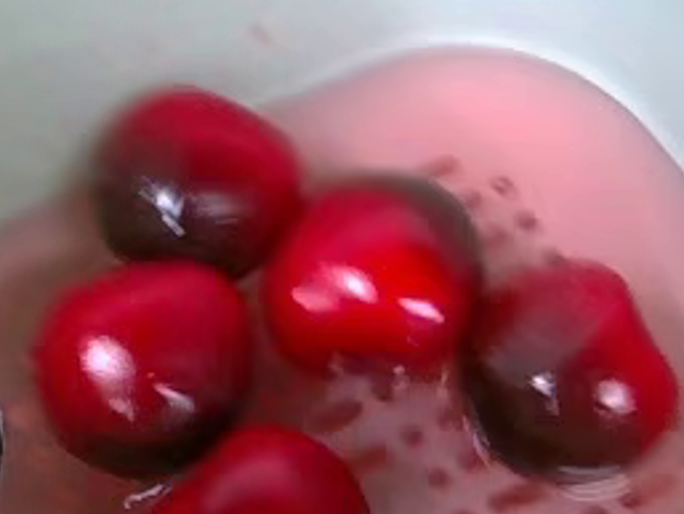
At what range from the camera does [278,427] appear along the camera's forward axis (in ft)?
0.441

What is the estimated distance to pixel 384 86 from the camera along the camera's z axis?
175 mm

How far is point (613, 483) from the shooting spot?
15.0 centimetres

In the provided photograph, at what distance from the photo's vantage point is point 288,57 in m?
0.165

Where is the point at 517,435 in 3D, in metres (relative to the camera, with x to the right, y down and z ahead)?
(0.024, 0.025, 0.144)

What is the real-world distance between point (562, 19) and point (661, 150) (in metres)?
0.027

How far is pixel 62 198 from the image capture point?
15.7 centimetres

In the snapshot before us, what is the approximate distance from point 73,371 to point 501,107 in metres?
0.084

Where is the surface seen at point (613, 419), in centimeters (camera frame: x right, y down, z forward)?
(3.6, 2.2, 14.1)

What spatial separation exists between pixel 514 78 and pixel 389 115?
2.3 centimetres

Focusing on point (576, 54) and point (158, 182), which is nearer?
point (158, 182)

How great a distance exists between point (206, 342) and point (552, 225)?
0.197ft

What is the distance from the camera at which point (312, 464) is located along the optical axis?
130 millimetres

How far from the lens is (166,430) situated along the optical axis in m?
0.133

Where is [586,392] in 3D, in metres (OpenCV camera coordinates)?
(0.033, 0.018, 0.141)

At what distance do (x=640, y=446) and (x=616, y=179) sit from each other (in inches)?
1.83

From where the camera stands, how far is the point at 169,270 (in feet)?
0.468

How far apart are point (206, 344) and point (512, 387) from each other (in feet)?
0.138

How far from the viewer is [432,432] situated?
151 millimetres
